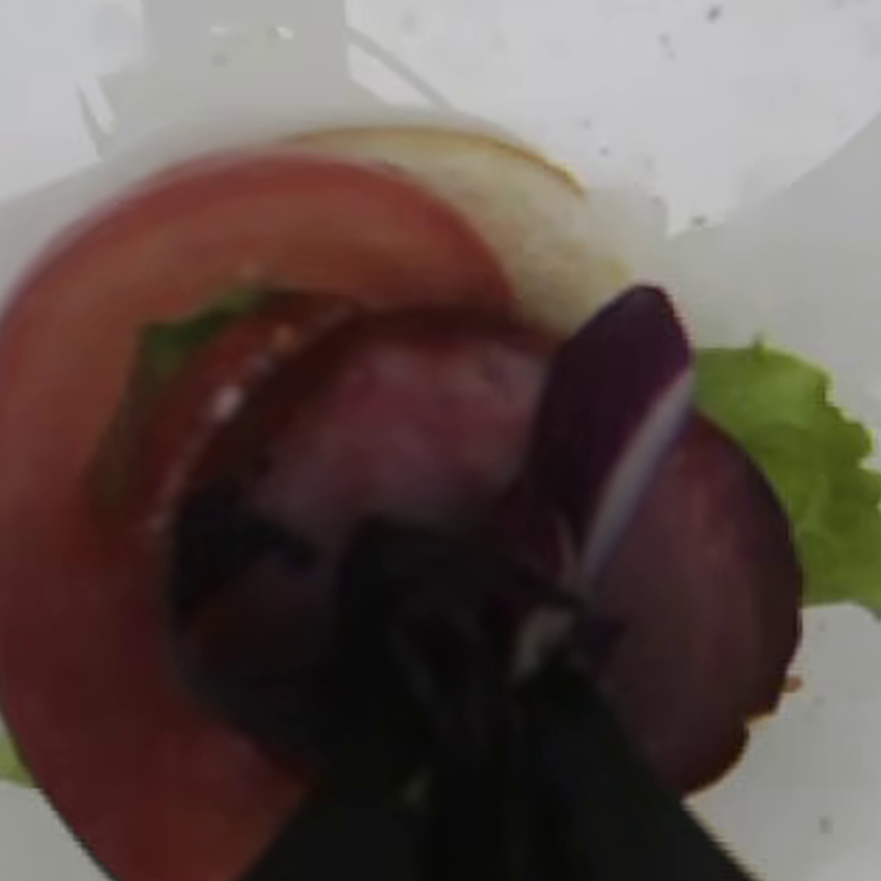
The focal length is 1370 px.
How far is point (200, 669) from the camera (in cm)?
13.0
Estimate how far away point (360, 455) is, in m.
0.12
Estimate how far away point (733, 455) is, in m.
0.14
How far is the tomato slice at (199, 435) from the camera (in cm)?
14.2
